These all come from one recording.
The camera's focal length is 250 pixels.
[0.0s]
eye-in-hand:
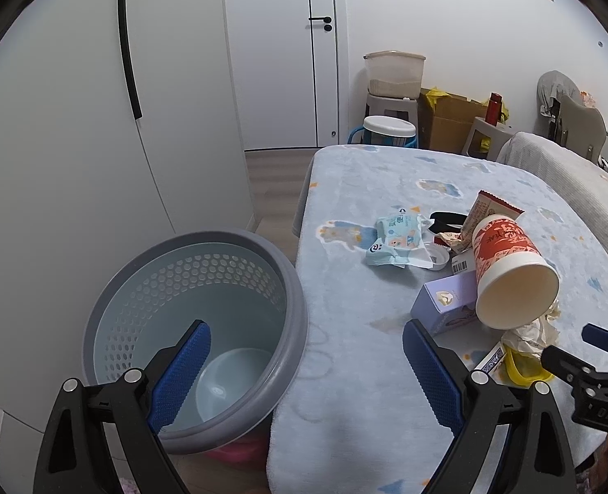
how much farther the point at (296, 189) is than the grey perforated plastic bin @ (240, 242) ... 106.3 cm.
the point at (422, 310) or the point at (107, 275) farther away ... The point at (107, 275).
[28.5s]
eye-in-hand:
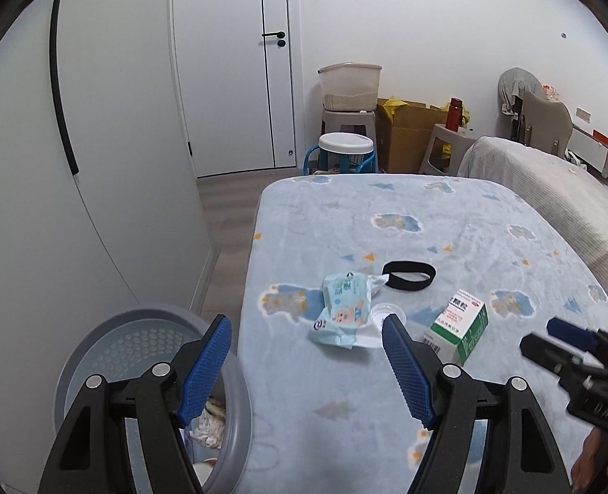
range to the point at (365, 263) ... 33.2 cm.
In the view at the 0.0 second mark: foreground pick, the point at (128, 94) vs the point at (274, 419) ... The point at (274, 419).
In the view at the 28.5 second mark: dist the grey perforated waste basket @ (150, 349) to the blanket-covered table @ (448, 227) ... 52.1 cm.
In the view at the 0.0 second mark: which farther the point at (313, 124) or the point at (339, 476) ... The point at (313, 124).
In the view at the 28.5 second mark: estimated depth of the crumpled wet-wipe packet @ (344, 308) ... 24.4 cm.
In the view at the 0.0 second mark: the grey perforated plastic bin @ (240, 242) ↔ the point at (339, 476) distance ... 26.2 cm.
